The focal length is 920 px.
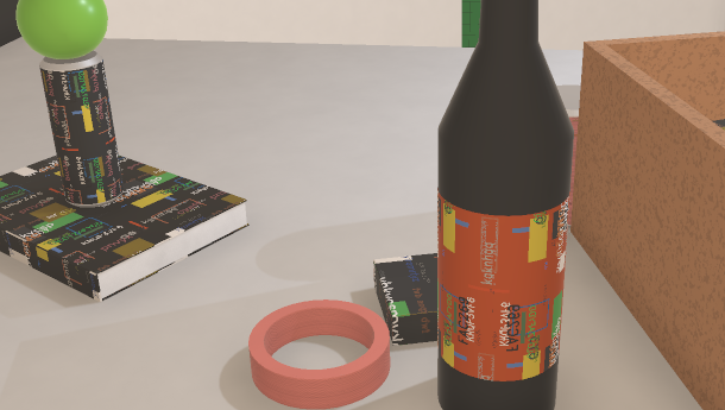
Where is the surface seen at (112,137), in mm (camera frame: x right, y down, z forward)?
(-223, -60, 814)

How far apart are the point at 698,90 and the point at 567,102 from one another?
10.4 cm

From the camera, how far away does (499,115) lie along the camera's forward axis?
48.6 centimetres

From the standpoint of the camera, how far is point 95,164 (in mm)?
805

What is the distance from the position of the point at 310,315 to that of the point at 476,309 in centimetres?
16.7

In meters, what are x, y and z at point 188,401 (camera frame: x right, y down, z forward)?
(-0.115, 0.130, 0.606)

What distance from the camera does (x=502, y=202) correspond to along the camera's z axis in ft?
1.634

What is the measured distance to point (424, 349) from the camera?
65.0cm

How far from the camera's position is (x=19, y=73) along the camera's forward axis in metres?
1.303

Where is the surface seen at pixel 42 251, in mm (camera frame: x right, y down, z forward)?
(-266, 38, 756)

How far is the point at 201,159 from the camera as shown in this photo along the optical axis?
38.75 inches

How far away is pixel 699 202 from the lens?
561mm

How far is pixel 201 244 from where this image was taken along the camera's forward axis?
799 mm

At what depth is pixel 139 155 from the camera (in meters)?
1.003
